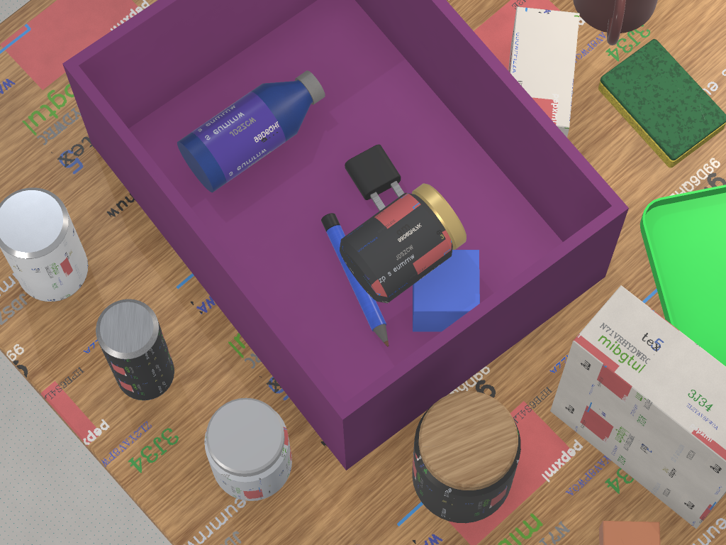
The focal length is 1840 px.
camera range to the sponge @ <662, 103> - 5.7 feet
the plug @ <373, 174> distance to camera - 5.6 feet
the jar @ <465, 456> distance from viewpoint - 4.9 feet
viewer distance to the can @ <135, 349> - 5.0 feet
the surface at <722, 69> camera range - 5.8 feet
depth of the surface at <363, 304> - 5.5 feet
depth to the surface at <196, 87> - 5.8 feet
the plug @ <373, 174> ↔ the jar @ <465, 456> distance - 1.1 feet
